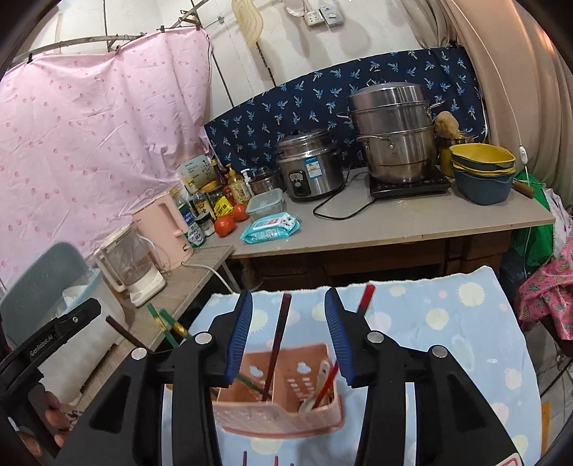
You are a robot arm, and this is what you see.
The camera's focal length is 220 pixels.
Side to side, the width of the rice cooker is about 9.4 inches.
